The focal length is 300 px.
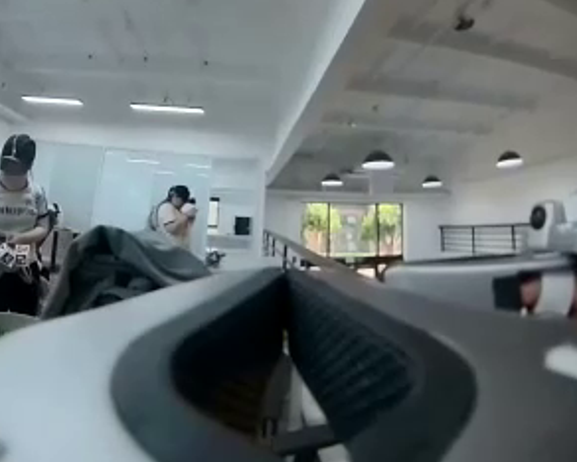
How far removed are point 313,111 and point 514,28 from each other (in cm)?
360.3

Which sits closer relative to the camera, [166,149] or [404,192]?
[166,149]

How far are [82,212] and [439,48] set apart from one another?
7020 mm

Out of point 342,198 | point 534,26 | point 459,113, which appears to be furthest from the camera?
point 342,198

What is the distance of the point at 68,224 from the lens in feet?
17.09

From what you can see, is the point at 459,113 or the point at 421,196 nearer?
the point at 459,113

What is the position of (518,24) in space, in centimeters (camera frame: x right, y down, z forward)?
(339.5, -262.1, 293.9)

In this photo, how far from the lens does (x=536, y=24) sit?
286.7 cm

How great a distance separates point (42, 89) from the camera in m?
4.64

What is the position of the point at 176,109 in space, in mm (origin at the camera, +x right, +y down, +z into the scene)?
(-1841, -1882, 4374)

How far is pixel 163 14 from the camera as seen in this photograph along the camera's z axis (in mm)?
3041

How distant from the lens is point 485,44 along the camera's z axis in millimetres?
3482

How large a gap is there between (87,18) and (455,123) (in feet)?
24.93

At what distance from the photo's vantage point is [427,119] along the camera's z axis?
19.906ft

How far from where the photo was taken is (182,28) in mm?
3387

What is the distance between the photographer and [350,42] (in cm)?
133.8

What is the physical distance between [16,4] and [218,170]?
182.99 inches

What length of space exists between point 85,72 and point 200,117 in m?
2.42

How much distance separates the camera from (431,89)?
4.87 m

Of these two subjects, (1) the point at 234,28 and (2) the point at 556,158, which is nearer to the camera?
(1) the point at 234,28

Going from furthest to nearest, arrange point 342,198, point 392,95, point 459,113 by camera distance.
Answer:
1. point 342,198
2. point 459,113
3. point 392,95

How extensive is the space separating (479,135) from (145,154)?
25.762 feet

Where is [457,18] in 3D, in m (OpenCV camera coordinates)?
(1.600, -1.799, 2.029)
